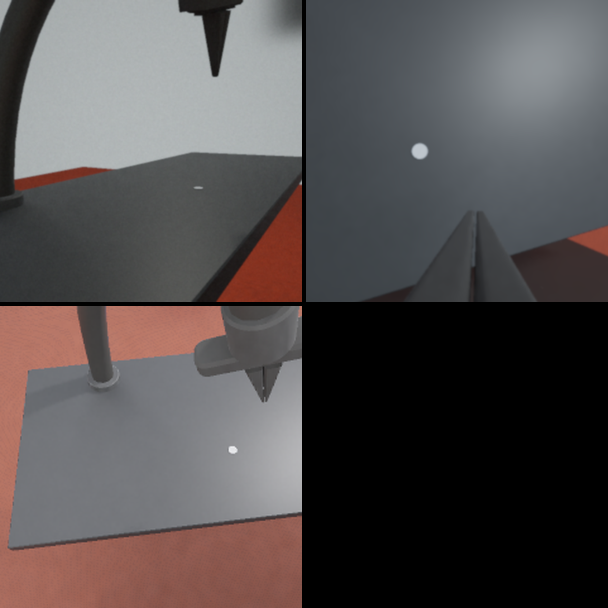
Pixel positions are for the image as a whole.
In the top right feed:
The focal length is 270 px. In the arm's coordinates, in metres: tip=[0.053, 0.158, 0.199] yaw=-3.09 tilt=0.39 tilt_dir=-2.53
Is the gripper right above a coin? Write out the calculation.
Coin: pixel (419, 151)
Spot straight below the gripper: (417, 182)
Gap right in the picture ~ -0.001 m
Gap up in the picture ~ 0.040 m
Picture right, in the arm's axes = (cos(yaw), sin(yaw)) = (cos(-3.09), sin(-3.09)) = (-0.999, -0.052)
Picture up, in the arm's axes = (-sin(yaw), cos(yaw)) = (0.052, -0.999)
Move = gap right * picture right + gap up * picture up = -0.001 * (-0.999, -0.052) + 0.040 * (0.052, -0.999) = (0.003, -0.040) m
New position = tip + move = (0.053, 0.158) + (0.003, -0.040) = (0.056, 0.118) m
Distance to move = sqrt(0.003**2 + (-0.040)**2) = 0.040 m
Lined up (within 0.02 m)? 0.040 >= 0.02, so no
